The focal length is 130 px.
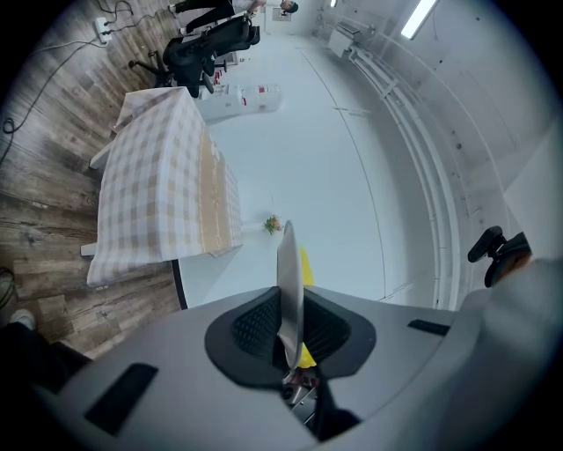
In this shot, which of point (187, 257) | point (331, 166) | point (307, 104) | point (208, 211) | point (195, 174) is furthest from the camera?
point (307, 104)

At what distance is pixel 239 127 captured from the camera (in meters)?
1.299

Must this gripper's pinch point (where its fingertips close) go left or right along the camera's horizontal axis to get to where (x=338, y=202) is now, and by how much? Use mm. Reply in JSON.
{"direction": "right", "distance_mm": 538}

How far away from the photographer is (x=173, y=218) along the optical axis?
0.975 feet

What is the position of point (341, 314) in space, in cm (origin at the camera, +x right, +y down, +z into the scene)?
(3.3, 5.2, 6.0)

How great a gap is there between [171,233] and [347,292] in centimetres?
138.3

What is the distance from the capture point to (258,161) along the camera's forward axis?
4.068 ft

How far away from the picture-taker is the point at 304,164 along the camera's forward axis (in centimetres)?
126.3

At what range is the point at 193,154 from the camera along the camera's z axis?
41.7 centimetres

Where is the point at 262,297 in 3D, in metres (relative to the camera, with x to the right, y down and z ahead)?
(-0.014, 0.056, 0.089)

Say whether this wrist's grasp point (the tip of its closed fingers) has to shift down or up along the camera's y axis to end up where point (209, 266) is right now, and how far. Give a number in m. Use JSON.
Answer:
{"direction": "down", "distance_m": 0.352}

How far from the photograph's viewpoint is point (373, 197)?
126.3 cm

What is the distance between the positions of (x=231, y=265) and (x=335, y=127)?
1.909 m

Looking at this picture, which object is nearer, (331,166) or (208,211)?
(208,211)

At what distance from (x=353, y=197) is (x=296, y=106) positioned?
136.3 cm

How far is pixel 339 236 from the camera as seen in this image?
3.860ft

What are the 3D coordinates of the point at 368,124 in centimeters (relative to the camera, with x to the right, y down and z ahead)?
(121.7, -135.4, 143.7)

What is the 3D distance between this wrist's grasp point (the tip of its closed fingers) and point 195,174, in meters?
0.521

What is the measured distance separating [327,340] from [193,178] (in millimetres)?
552

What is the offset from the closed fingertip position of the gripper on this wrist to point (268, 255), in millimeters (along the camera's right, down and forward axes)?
(-119, 247, 993)

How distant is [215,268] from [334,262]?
1.071 m

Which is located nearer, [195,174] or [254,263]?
[195,174]

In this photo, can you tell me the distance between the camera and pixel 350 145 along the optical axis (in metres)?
1.343

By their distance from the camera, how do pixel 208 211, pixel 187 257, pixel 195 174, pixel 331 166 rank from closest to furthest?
pixel 195 174, pixel 208 211, pixel 187 257, pixel 331 166

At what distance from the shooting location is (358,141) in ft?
4.487

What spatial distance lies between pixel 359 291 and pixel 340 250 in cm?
47.3

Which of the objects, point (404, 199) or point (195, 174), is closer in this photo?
point (195, 174)
